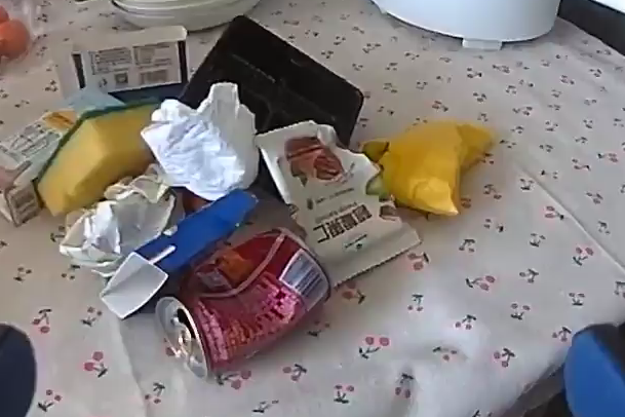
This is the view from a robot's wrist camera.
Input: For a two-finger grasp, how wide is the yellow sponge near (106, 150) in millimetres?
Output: approximately 40 millimetres
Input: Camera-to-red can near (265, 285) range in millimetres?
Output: approximately 332 millimetres
